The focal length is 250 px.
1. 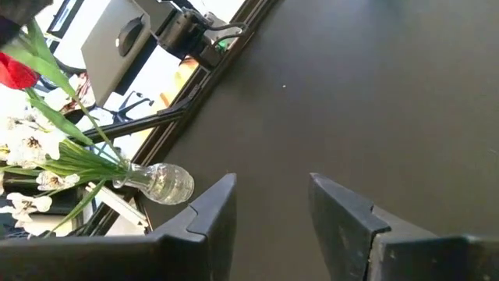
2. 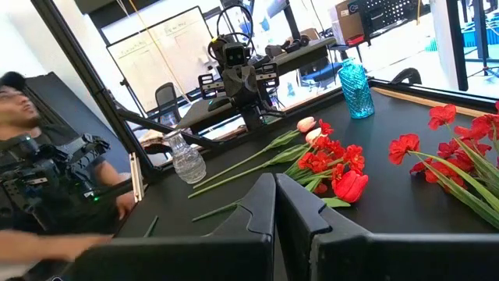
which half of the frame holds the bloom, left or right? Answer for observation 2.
right

